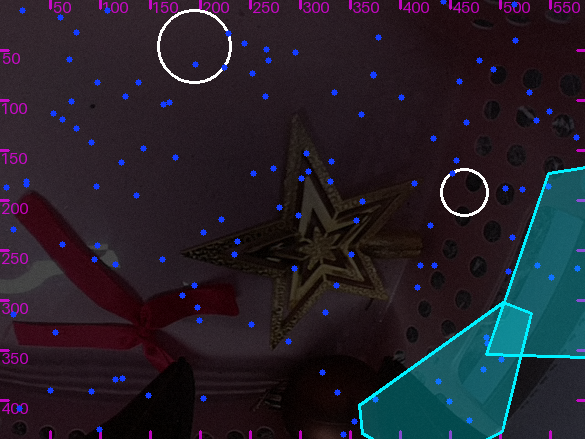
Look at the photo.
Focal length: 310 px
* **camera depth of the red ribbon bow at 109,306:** 10.0 cm
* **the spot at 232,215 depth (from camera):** 10.4 cm
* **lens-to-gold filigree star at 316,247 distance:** 11.6 cm
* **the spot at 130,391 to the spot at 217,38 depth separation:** 3.9 cm
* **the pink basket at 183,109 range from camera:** 8.6 cm
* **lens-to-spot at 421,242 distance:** 12.8 cm
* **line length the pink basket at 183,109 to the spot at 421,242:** 10.8 cm
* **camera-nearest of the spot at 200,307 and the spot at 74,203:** The spot at 74,203
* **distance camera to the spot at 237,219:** 10.5 cm
